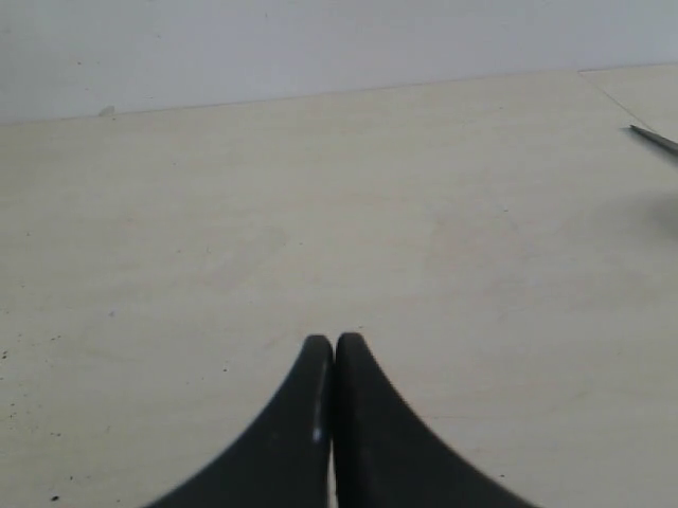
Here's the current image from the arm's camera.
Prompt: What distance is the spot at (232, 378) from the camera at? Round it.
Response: about 13 inches

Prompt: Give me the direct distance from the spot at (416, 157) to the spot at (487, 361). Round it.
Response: about 11 inches

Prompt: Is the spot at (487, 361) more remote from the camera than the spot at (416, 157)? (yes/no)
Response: no

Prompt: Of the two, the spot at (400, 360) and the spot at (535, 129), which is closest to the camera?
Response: the spot at (400, 360)

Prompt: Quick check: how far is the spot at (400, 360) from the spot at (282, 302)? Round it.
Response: about 4 inches

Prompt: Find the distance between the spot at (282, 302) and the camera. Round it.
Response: about 15 inches

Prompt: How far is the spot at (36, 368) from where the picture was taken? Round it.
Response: about 14 inches

